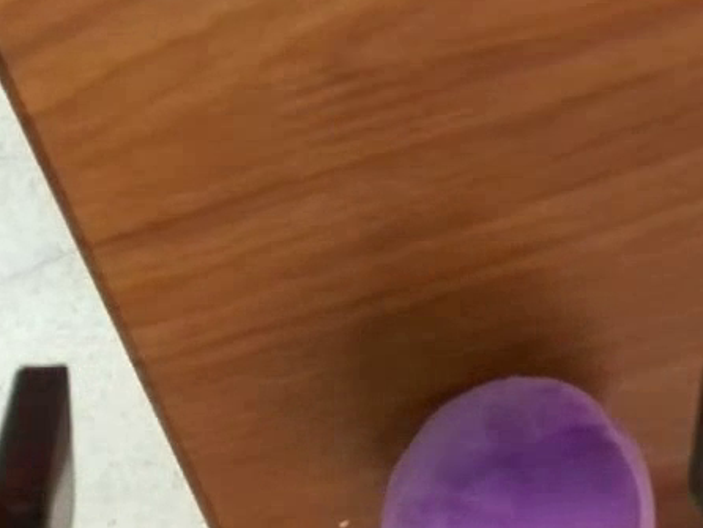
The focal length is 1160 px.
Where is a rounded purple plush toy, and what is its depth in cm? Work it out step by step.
Position in the image: (516, 525)
Opposite edges: (382, 517), (653, 517)
Span in pixels = 653 - 382 = 271 px
Real span: about 5.8 cm
Depth = focal length * real span / span in pixels = 1160 * 5.8 / 271 = 24.8 cm
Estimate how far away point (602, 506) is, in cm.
24.7
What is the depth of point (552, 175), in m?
0.283
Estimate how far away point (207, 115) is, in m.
0.286
